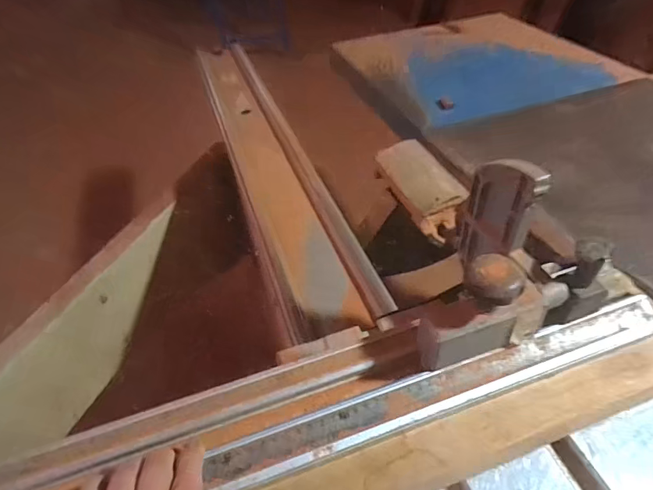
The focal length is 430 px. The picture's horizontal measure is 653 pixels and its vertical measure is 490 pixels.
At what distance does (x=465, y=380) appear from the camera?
0.380 metres

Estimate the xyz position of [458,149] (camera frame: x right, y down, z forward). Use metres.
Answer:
(0.231, -0.167, 0.759)

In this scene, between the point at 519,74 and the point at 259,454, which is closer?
the point at 259,454

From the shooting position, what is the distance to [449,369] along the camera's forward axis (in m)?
0.381

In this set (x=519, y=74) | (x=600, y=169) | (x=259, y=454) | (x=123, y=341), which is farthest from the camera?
(x=123, y=341)

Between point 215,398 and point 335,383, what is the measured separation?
10.5cm

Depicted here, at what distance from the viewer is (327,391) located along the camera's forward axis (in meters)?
0.389

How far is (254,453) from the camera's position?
348mm

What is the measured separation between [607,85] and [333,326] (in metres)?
0.758

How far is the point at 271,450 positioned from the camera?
348 mm

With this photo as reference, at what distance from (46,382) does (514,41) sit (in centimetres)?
134.0

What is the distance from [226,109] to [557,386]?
1.023 meters

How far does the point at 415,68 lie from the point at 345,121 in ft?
1.971

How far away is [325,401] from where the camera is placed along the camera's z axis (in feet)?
1.261

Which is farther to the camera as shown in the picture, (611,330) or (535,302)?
(611,330)

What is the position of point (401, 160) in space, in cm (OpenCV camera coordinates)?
(13.3, -14.8, 76.3)

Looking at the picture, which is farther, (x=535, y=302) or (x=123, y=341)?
(x=123, y=341)

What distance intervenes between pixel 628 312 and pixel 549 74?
27.56 inches

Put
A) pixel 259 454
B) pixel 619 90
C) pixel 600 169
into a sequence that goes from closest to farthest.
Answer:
pixel 259 454, pixel 600 169, pixel 619 90

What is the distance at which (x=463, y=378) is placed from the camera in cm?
38.0

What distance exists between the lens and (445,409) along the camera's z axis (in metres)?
0.372

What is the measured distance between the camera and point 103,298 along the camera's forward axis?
0.982 metres

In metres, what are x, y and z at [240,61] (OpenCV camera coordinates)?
(-0.272, -0.578, 1.364)
